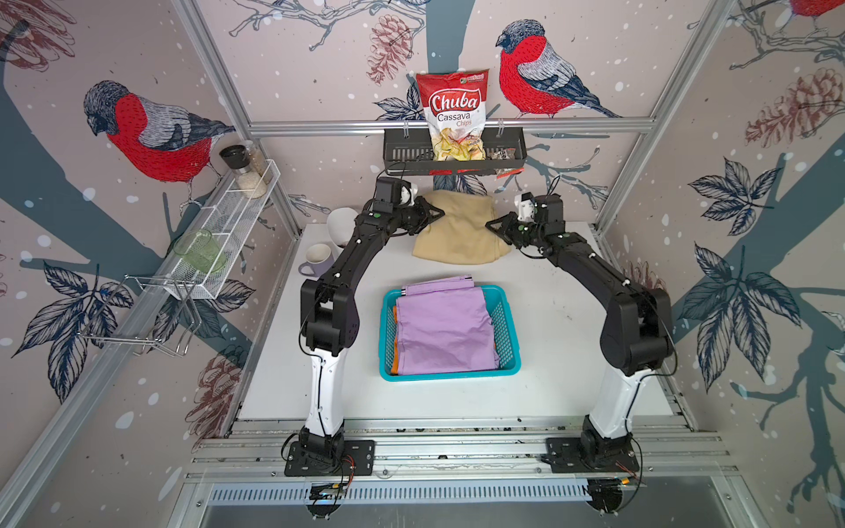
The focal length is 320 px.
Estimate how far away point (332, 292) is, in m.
0.589
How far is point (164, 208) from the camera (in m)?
0.696
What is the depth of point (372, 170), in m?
1.107
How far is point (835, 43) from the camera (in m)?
0.536
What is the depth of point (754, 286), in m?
0.681
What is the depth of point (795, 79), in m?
0.593
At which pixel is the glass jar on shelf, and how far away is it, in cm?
(253, 184), 84.2 cm
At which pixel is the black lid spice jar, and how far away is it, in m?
(238, 158), 0.798 m
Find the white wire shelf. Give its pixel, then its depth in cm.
(201, 266), 68.3 cm
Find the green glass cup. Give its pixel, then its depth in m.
(200, 246), 0.700 m
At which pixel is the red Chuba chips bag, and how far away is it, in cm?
(454, 102), 81.5 cm
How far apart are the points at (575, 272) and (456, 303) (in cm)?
34.5
